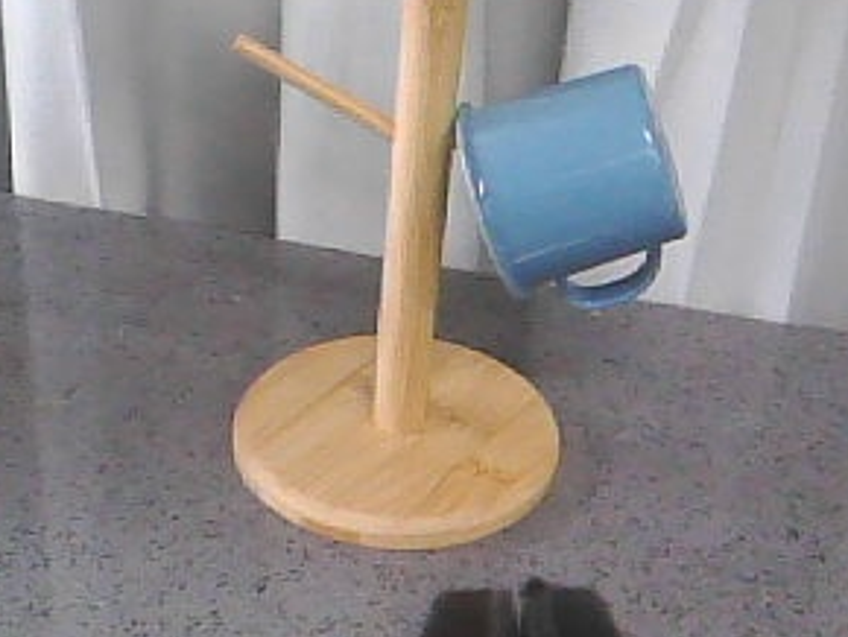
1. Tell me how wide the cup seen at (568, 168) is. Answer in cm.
around 6.8cm
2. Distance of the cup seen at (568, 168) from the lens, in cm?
around 49.1cm
